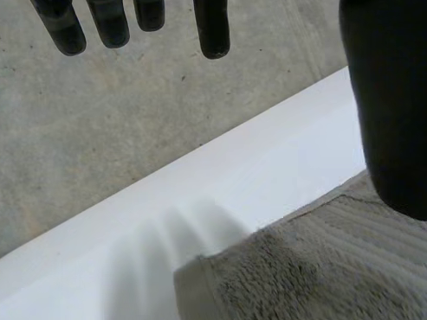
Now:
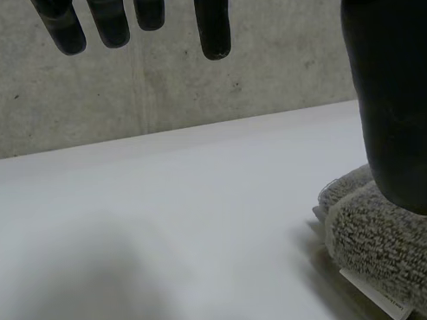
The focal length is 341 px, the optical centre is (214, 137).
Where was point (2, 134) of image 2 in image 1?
[181, 125]
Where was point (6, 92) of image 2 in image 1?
[172, 77]
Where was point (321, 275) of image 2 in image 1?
out of view
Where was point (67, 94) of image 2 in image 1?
[231, 59]
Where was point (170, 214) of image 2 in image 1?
out of view
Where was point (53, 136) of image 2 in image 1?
[230, 111]
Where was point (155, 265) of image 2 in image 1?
out of view
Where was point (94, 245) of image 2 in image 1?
out of view
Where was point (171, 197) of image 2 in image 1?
out of view
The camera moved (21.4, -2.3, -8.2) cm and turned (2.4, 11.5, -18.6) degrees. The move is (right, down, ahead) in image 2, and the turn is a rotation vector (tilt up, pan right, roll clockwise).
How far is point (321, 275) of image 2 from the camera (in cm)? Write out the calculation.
Same point in image 1: out of view, so can't triangulate
Depth ≈ 20.8 cm
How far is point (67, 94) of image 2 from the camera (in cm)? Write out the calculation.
Same point in image 1: (231, 59)
Lens distortion: small
Without the rotation = (231, 59) rotated by (-2.4, -11.5, 18.6) degrees = (185, 72)
Disparity in x = 185 − 67 = 118 px
Pixels from centre = 185 − 214 = -29 px
Depth = (focal length × move right − pixels from centre × move ahead) ÷ disparity = (341 × 21.4 − (-29) × (-8.2)) ÷ 118 = (7297.4 − 237.8) ÷ 118 = 7059.6 ÷ 118 = 59.8 cm
